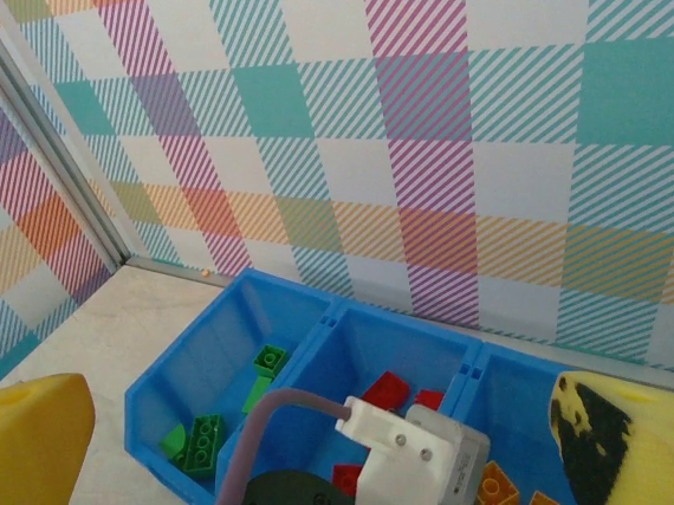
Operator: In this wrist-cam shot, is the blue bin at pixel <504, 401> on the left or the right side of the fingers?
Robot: Right.
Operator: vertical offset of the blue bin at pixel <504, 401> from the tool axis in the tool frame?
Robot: Down 27.5 centimetres.
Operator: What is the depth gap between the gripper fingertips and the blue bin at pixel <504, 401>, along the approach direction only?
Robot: 25.3 centimetres.
